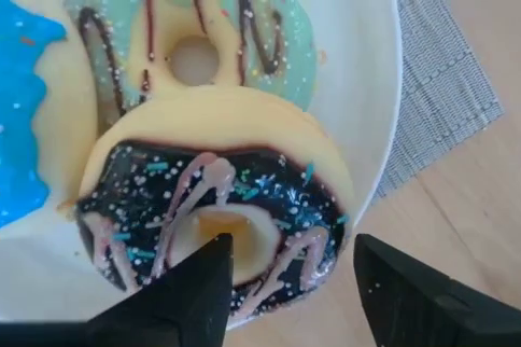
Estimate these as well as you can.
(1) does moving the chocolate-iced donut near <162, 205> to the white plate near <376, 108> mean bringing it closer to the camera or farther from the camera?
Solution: farther
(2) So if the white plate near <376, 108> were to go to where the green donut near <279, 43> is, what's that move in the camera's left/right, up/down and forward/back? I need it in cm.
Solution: 3.8 centimeters to the left, 1.4 centimeters up, 2.6 centimeters back
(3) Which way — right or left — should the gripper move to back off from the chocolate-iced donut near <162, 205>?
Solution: right
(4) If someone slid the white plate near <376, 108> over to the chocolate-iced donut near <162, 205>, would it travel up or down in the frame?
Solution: down
